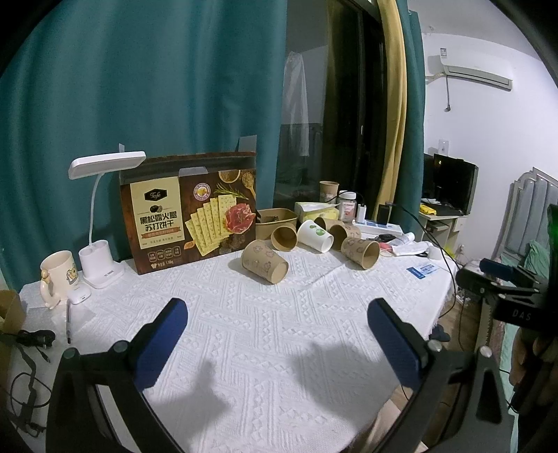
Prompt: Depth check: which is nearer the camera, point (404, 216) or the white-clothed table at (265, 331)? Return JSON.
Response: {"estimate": "white-clothed table at (265, 331)"}

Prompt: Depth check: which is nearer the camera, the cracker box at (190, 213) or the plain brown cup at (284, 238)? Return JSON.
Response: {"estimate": "cracker box"}

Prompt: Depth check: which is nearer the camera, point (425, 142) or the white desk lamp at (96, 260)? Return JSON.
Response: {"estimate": "white desk lamp at (96, 260)"}

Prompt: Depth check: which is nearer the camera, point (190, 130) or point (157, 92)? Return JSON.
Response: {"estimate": "point (157, 92)"}

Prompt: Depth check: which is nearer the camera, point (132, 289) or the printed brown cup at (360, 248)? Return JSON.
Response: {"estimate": "point (132, 289)"}

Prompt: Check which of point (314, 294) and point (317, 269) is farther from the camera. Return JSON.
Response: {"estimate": "point (317, 269)"}

